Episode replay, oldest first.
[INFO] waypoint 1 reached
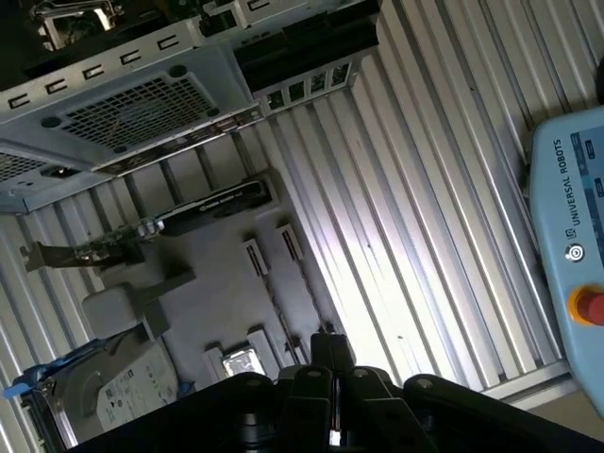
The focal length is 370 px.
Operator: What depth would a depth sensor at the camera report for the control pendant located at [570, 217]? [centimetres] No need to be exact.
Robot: 33 centimeters.
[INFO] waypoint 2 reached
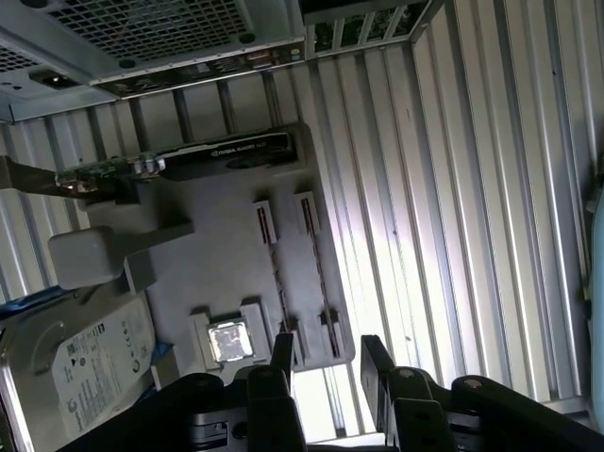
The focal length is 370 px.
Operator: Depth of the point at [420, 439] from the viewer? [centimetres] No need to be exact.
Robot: 8 centimeters.
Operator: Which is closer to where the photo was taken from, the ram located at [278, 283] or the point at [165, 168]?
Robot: The point at [165, 168].
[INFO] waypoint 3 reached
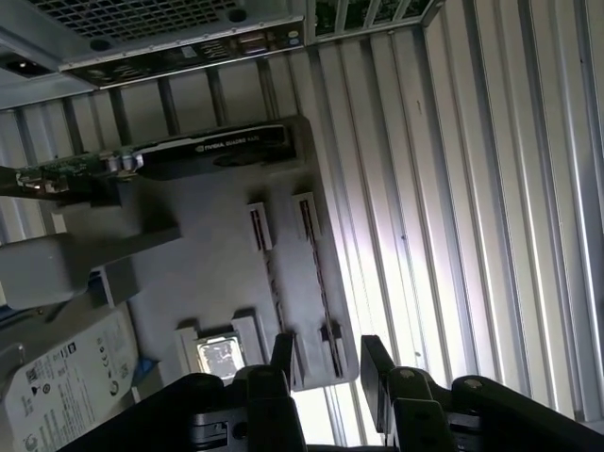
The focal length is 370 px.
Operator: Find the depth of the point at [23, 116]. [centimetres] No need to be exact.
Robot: 29 centimeters.
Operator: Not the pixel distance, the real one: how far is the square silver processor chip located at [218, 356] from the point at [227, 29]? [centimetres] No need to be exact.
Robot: 23 centimeters.
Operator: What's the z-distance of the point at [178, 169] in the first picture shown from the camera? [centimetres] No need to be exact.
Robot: 37 centimeters.
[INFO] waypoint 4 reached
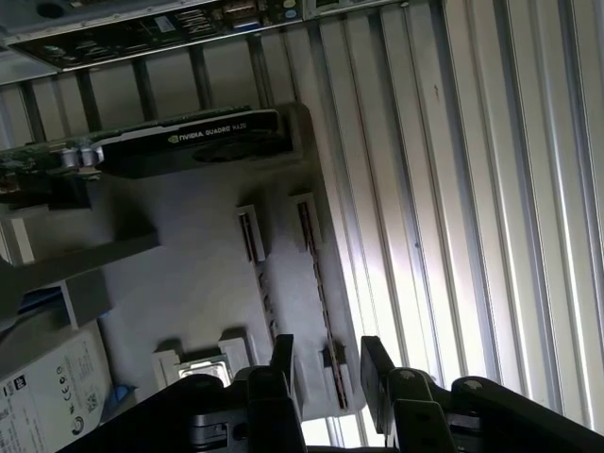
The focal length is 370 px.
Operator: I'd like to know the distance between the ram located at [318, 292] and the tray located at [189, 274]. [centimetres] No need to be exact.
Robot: 9 centimeters.
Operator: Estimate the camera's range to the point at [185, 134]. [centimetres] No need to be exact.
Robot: 17 centimeters.
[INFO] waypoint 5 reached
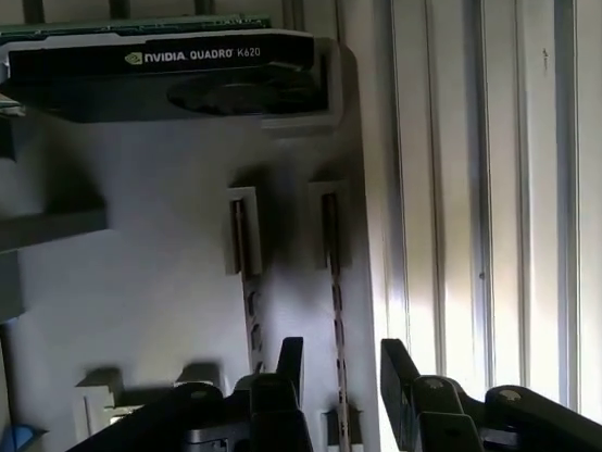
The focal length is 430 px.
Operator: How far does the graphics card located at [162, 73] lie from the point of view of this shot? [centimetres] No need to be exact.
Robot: 12 centimeters.
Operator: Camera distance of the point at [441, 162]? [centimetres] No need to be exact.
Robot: 19 centimeters.
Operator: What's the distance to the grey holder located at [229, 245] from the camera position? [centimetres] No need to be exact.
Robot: 19 centimeters.
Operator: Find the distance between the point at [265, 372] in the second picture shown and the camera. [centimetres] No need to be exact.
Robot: 11 centimeters.
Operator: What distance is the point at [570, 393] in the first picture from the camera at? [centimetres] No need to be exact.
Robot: 38 centimeters.
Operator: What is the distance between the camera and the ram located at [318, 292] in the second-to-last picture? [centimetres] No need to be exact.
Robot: 25 centimeters.
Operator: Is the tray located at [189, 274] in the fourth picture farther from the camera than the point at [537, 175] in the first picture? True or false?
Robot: False.
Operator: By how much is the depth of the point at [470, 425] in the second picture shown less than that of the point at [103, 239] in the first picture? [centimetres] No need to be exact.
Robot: 20 centimeters.
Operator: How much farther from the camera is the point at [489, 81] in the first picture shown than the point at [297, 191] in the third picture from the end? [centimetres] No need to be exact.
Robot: 8 centimeters.
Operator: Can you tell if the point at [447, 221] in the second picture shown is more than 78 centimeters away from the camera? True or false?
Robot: False.
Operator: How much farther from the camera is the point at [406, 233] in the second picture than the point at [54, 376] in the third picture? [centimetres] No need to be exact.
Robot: 11 centimeters.
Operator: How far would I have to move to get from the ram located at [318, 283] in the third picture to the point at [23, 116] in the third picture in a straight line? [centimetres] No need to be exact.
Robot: 26 centimeters.
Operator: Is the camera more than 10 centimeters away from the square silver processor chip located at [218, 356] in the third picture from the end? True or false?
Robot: True.
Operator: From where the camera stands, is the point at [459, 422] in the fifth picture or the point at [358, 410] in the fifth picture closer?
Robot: The point at [459, 422] in the fifth picture.
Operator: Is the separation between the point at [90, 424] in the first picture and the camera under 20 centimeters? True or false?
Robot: False.
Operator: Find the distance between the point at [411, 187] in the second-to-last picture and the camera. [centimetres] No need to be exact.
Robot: 25 centimeters.
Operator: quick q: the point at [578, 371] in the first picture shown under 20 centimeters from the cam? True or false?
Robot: False.
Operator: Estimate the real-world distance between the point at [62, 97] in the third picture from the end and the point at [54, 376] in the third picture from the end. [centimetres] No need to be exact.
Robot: 20 centimeters.
